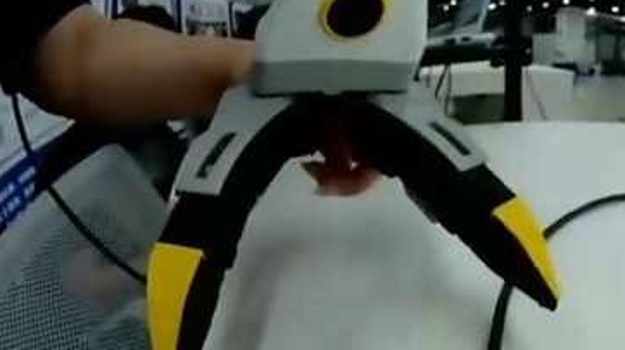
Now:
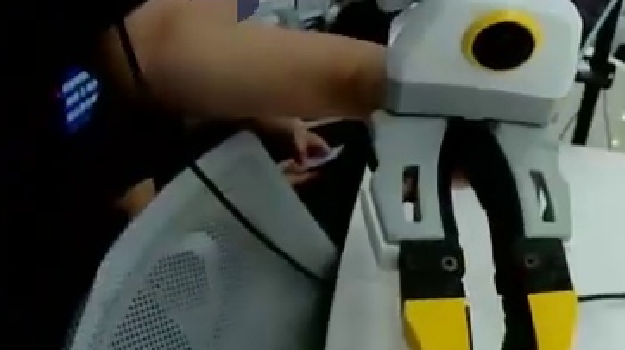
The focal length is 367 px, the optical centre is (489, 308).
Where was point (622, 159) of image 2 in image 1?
[562, 127]
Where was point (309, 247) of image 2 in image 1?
hidden
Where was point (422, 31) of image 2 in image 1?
moved
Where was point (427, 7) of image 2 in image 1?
moved
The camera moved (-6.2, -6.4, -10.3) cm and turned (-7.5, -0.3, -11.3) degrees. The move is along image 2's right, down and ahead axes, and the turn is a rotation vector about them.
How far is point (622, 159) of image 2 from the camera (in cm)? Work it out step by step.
Same point in image 1: (562, 127)
Lens distortion: too large to triangulate
Estimated depth ≈ 60.0 cm
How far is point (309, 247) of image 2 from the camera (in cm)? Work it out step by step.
Same point in image 1: hidden, so can't triangulate
Estimated depth ≈ 31.4 cm
